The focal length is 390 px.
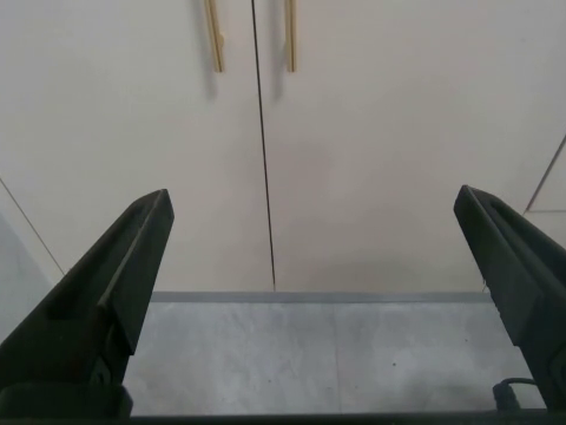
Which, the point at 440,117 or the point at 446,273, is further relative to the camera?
the point at 446,273

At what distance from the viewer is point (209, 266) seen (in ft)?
2.303

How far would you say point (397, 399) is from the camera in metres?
0.693

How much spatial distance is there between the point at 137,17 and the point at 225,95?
124mm

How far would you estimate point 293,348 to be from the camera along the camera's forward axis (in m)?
0.772

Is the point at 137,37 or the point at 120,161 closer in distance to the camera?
the point at 137,37

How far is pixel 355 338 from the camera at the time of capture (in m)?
0.786

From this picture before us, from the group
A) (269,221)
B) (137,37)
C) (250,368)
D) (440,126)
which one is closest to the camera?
(137,37)

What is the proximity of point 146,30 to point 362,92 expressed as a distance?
0.256m

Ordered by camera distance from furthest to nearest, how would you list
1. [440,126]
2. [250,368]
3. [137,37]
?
[250,368] → [440,126] → [137,37]

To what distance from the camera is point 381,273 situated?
2.337 feet

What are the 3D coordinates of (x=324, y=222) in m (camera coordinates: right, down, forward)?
(0.067, 0.016, 0.623)

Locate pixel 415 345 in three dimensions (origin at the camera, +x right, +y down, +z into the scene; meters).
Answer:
(0.268, 0.269, 0.769)

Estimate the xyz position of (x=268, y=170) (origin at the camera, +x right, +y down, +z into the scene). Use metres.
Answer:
(-0.021, -0.060, 0.550)

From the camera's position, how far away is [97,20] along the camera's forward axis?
0.417 m

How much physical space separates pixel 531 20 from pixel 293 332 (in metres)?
0.650

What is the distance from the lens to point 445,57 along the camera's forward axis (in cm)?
43.7

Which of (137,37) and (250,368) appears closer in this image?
(137,37)

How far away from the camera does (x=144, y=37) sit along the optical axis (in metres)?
0.428

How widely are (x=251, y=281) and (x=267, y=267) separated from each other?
5.3 centimetres

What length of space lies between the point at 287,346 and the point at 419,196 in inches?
16.02

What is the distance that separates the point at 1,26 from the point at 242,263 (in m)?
0.466

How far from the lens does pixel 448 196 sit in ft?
1.903
